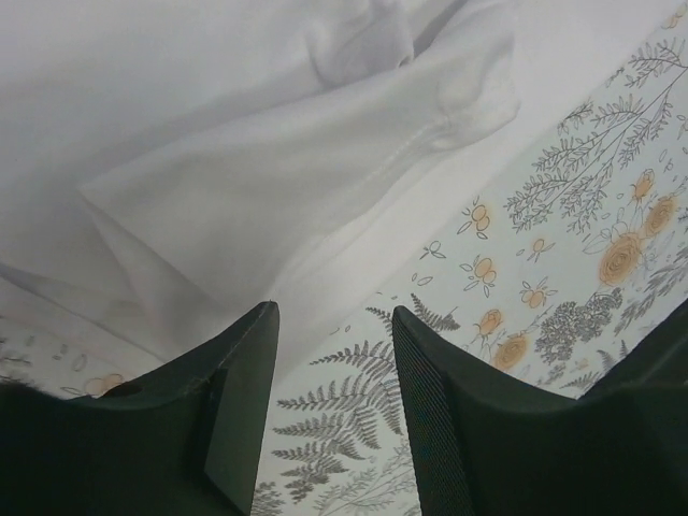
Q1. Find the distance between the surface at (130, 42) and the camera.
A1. 0.144 meters from the camera.

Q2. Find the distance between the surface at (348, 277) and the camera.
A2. 0.218 meters from the camera.

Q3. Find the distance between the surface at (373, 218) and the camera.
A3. 0.209 meters from the camera.

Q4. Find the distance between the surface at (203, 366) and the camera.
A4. 0.090 meters from the camera.

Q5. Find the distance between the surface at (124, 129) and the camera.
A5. 0.154 meters from the camera.

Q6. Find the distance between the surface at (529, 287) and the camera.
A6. 0.276 meters from the camera.

